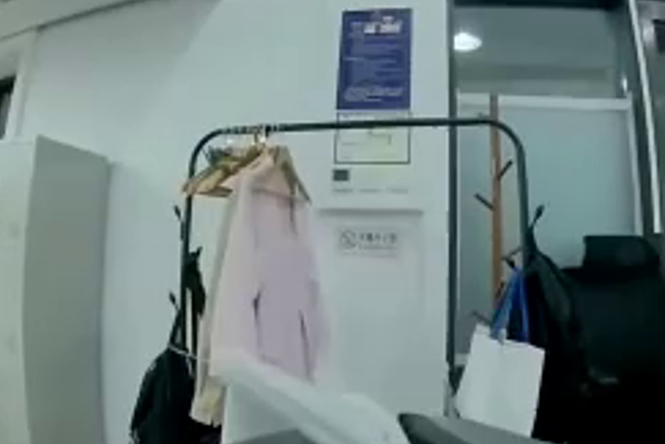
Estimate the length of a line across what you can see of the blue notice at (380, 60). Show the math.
Real span ~ 29.0 cm
Edge pixels: (340, 60), (411, 60)
Span in the image = 411 - 340 = 71 px
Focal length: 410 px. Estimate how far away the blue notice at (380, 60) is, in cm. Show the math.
Distance from the camera = focal length * real span / span in the image = 410 * 29.0 / 71 = 167.5 cm
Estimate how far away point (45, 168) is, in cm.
132.3
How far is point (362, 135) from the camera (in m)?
1.589
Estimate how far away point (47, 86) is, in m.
1.834
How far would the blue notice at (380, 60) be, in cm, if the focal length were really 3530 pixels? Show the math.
Distance from the camera = focal length * real span / span in the image = 3530 * 29.0 / 71 = 1441.8 cm
